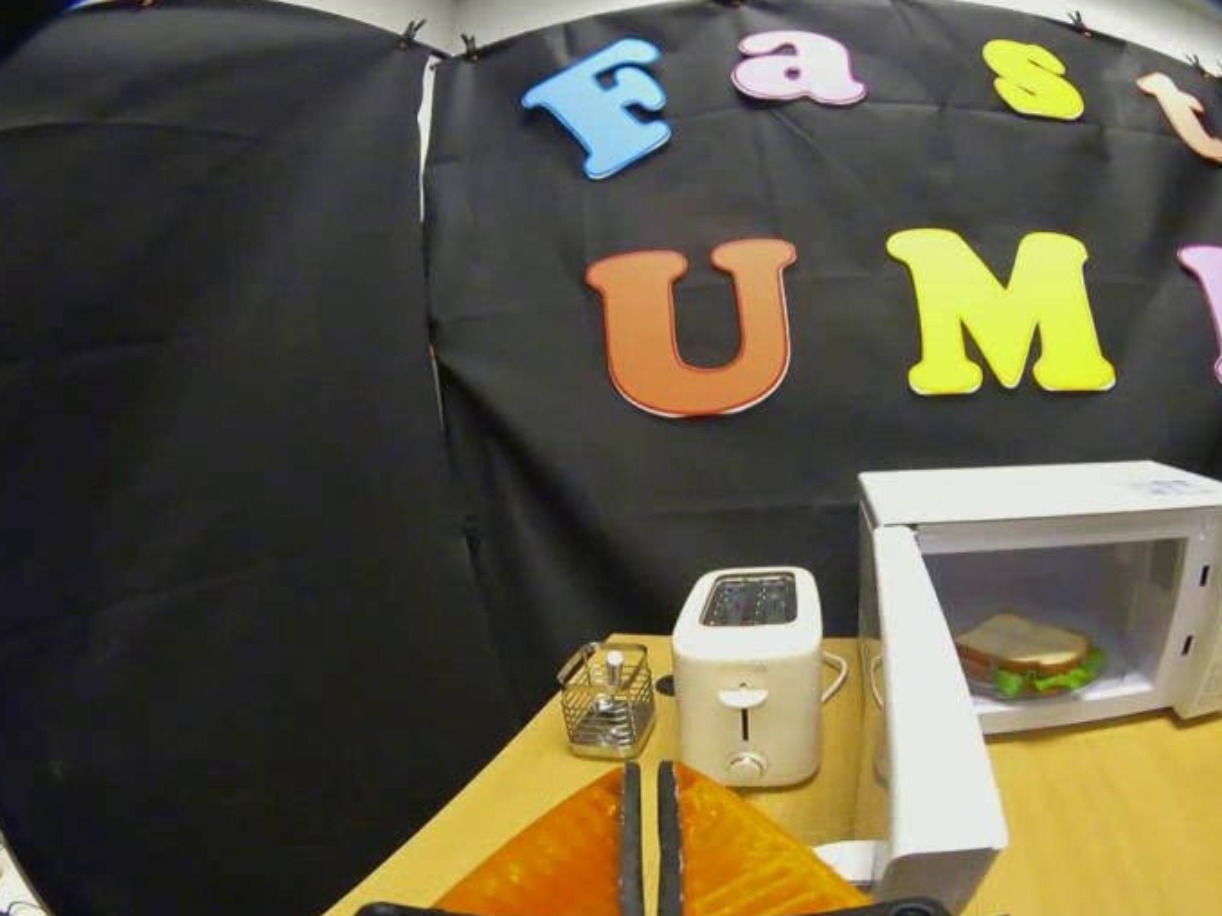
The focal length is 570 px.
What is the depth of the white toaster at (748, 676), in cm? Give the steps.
Physical span: about 11.0 cm
Edge pixels: (674, 679), (822, 675)
Apparent span = sqrt((822 - 674)^2 + (679 - 675)^2) = 148 px
Depth = focal length * physical span / apparent span = 570 * 11.0 / 148 = 42.4 cm
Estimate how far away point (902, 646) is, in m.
0.215
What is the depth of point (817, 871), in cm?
8.6
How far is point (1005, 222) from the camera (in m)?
0.637
